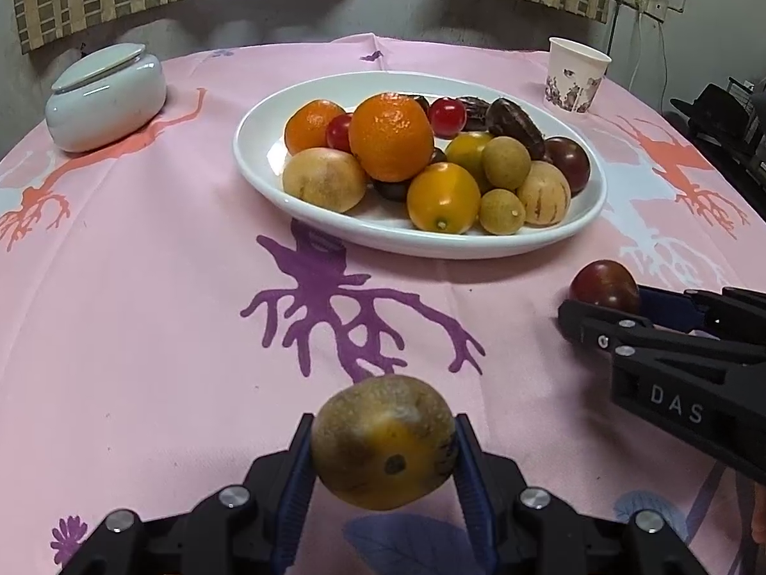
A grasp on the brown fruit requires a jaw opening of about 4 centimeters.
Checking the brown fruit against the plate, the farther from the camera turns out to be the plate.
